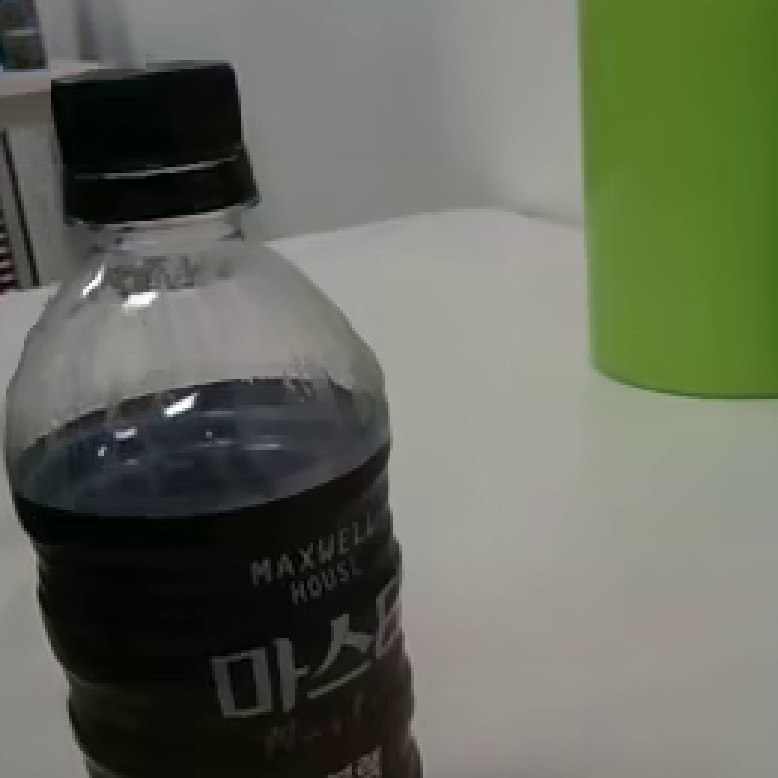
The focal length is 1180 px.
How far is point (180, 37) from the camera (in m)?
1.662
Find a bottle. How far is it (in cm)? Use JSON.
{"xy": [198, 475], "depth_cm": 18.3}
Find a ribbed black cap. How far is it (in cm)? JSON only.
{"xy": [162, 138], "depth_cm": 17.6}
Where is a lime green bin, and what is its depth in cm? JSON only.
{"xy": [704, 31], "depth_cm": 47.6}
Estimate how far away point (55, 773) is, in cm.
32.8
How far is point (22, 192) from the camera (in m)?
3.148
